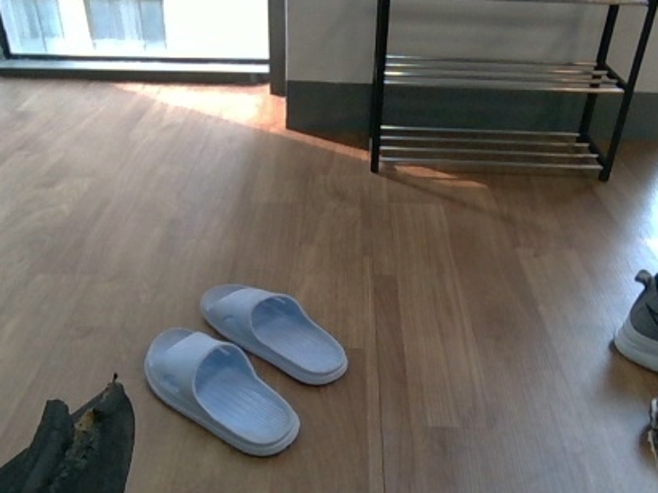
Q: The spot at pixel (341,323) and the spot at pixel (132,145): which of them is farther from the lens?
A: The spot at pixel (132,145)
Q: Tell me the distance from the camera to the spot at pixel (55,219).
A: About 117.3 centimeters
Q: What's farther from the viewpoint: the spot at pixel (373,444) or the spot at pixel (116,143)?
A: The spot at pixel (116,143)
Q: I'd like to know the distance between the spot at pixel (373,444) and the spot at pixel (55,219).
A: About 76.3 centimeters
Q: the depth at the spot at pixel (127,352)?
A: About 84.0 centimeters
